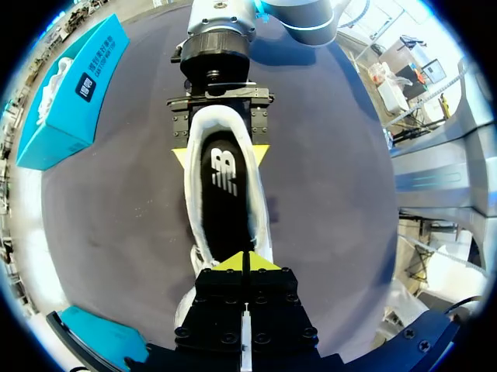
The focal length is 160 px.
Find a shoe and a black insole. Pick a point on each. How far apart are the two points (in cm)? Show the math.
Shoe: pixel (225, 198), depth: about 19.3 cm
Black insole: pixel (223, 170), depth: about 19.5 cm
Difference in the image plane: about 3.3 cm
Depth difference = 19.5 - 19.3 = 0.2 cm
Straight-line distance = sqrt(difference in the image plane^2 + depth difference^2) = sqrt(3.3^2 + 0.2^2) = 3.3 cm
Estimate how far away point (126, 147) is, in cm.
22.2
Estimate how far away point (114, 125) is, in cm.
22.1
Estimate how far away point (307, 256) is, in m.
0.241
